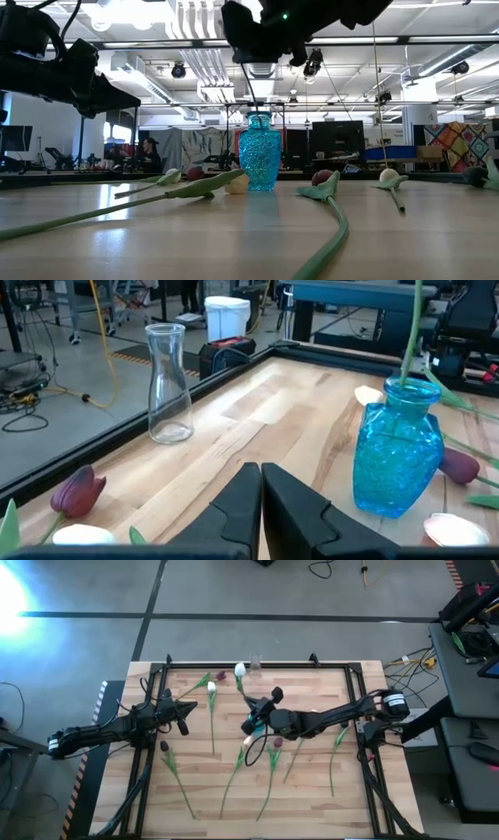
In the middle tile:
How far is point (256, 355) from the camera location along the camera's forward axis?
724 mm

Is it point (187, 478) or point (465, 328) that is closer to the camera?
point (187, 478)

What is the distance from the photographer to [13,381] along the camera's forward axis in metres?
2.60

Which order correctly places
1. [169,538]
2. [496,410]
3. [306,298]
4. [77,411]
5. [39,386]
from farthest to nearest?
[39,386], [77,411], [306,298], [496,410], [169,538]

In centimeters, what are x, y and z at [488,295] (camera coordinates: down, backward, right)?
(-21.3, -58.0, 40.7)

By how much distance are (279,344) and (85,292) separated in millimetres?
3995

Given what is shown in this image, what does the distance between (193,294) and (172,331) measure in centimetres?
458.1

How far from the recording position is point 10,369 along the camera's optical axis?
9.274 feet

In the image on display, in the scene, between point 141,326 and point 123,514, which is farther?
point 141,326

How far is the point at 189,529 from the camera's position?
0.207 feet

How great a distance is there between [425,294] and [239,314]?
2293mm

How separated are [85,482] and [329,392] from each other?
43.9 cm

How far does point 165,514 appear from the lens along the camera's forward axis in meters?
0.31

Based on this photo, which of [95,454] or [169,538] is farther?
[95,454]

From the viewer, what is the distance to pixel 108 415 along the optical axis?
2.23 meters

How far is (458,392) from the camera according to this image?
0.64 m

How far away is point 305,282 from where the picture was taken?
3.428ft

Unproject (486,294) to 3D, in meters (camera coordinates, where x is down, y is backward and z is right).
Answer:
(-0.216, -0.580, 0.404)

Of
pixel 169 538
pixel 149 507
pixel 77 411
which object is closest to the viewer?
pixel 169 538

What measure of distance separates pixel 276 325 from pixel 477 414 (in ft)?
13.78

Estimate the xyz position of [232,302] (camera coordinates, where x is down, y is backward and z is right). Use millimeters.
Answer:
(-1092, -3059, -161)

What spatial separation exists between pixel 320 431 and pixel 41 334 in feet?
14.15

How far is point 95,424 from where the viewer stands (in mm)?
2113
